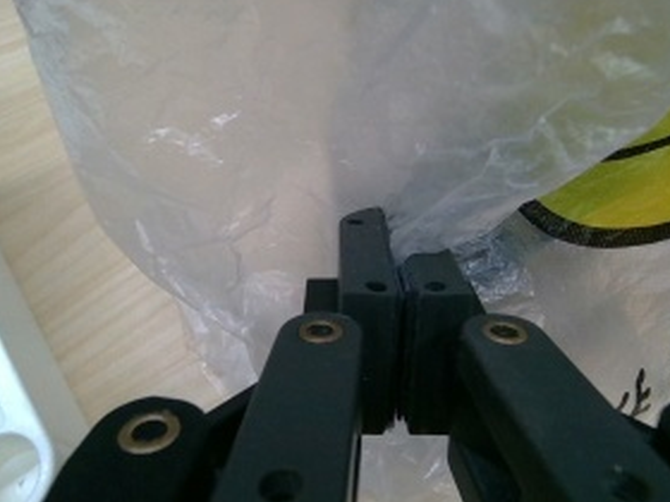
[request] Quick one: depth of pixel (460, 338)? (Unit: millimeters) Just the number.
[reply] 75
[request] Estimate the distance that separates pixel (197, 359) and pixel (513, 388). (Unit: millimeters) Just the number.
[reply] 148
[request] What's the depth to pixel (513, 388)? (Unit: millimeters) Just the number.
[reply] 63
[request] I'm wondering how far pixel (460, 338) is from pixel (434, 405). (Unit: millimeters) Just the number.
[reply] 15
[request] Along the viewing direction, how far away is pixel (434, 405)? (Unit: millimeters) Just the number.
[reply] 84
